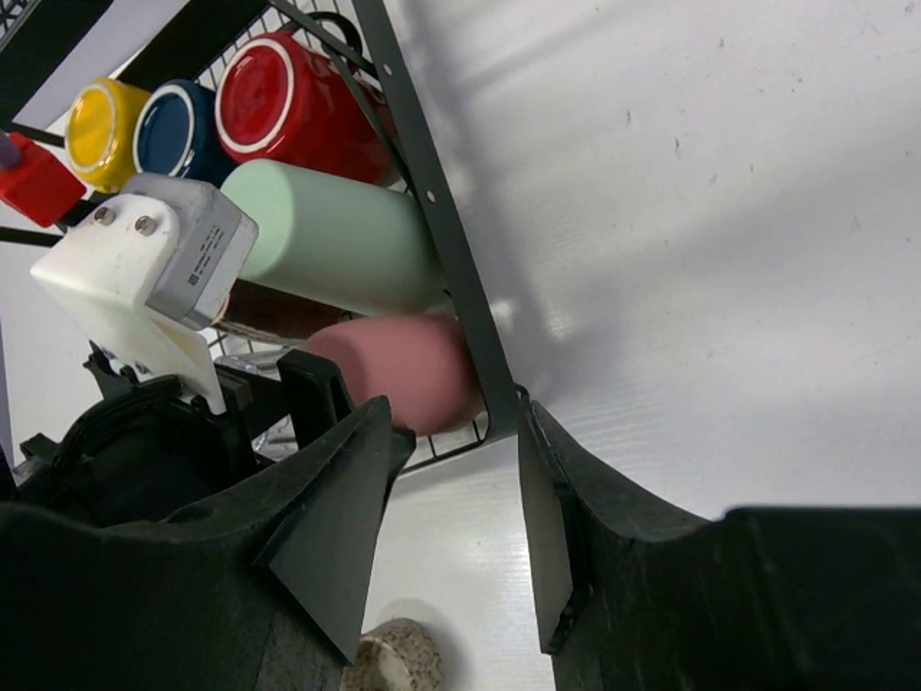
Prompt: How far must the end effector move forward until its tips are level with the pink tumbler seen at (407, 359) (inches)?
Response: 3.8 inches

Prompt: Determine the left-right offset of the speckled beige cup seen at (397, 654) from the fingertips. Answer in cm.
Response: left 4.4 centimetres

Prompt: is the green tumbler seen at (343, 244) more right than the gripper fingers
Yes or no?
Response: no

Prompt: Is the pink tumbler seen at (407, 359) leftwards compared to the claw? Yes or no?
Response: yes

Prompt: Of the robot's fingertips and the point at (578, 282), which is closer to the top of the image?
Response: the point at (578, 282)

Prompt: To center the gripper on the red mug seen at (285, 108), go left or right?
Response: left

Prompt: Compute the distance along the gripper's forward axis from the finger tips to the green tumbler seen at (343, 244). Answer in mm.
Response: 143 millimetres

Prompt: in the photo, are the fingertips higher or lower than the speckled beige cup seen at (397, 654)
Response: higher

